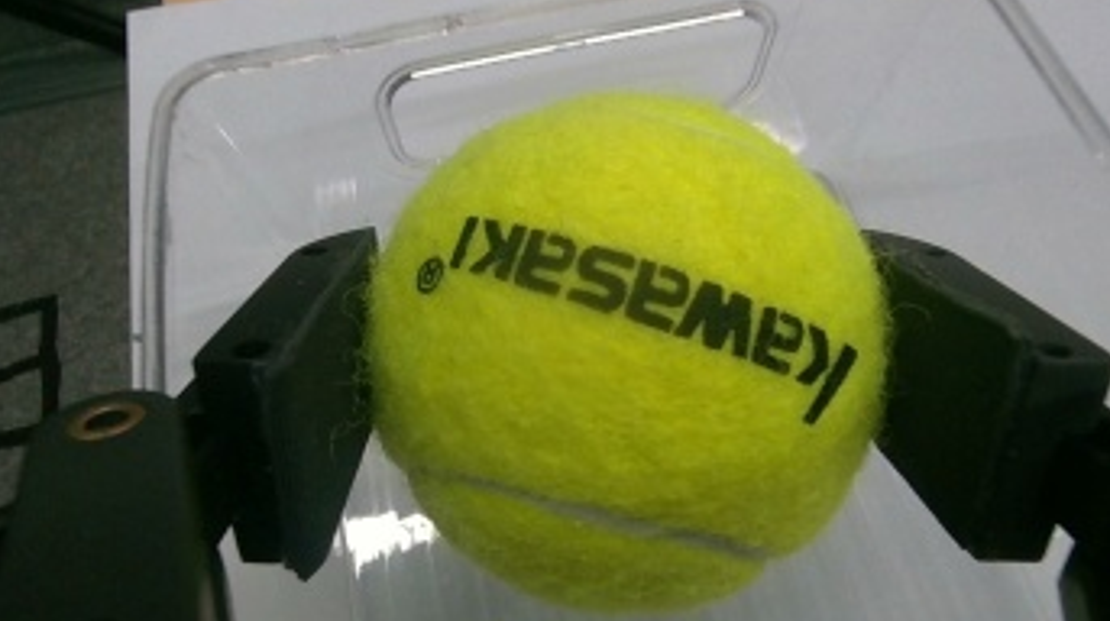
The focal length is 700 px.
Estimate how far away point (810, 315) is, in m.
0.080
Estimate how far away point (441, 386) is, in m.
0.083
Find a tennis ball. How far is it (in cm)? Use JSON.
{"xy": [622, 347], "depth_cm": 7.6}
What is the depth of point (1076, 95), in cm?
12.1
